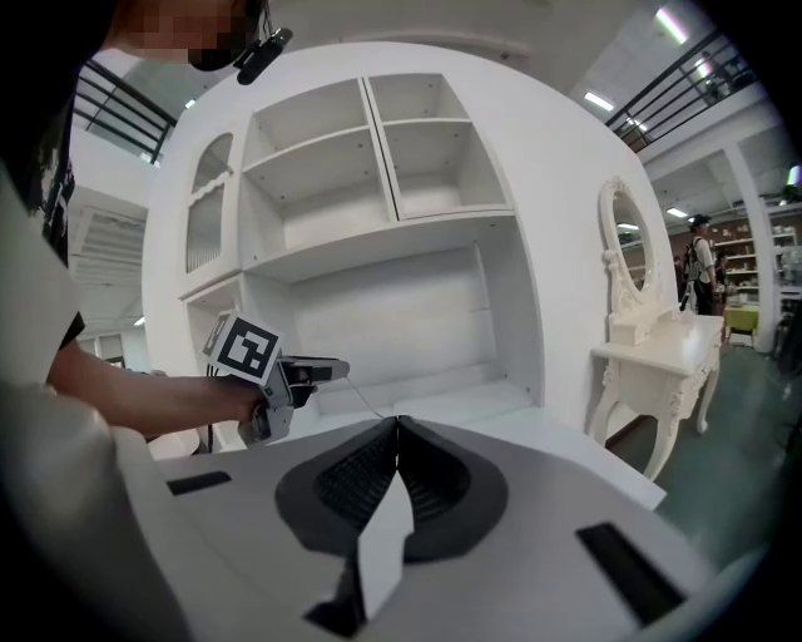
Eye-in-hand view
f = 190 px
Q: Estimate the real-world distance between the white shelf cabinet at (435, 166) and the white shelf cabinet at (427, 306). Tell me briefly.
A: 51.7 centimeters or so.
